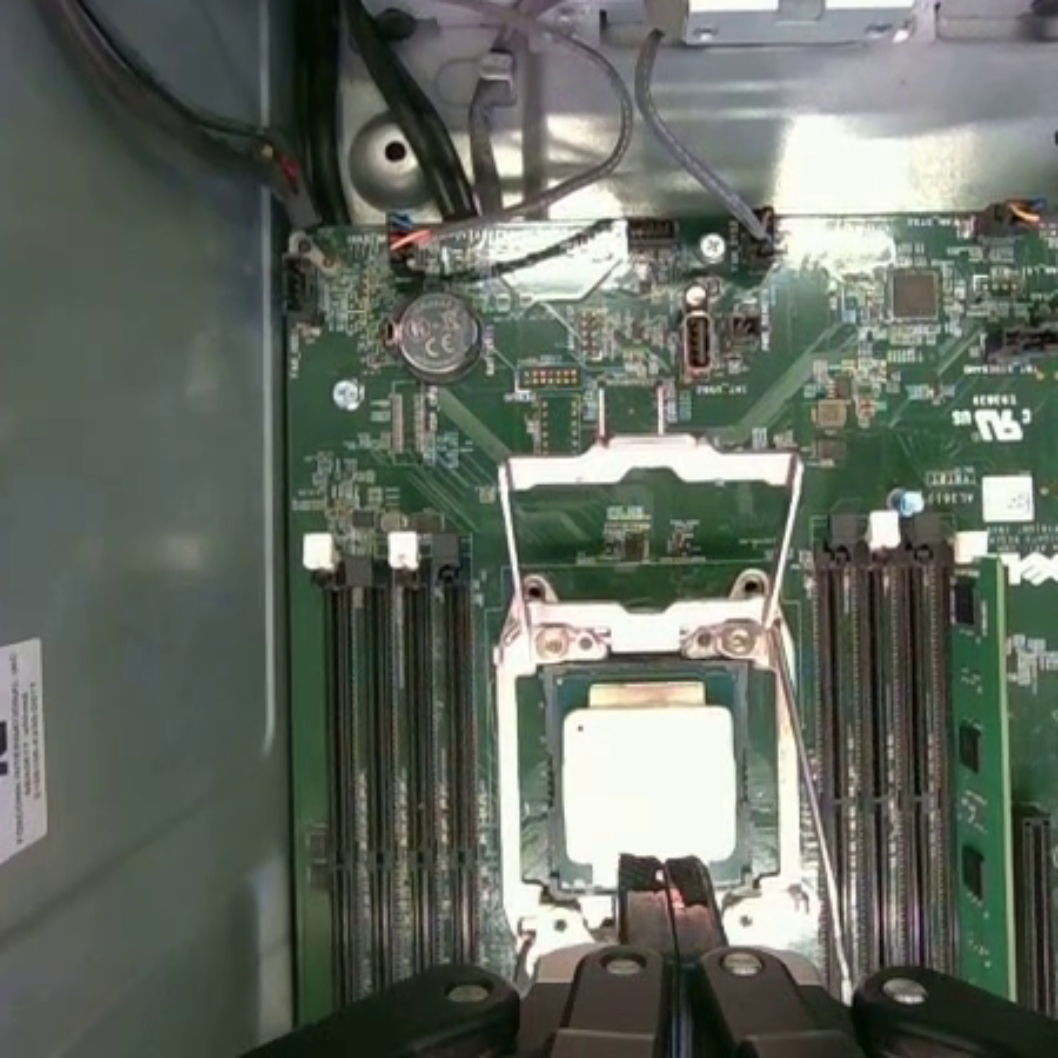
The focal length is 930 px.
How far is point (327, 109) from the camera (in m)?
0.26
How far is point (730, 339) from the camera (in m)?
0.24
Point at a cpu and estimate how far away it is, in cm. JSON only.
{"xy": [652, 784], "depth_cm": 22.8}
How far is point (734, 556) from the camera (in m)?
0.24
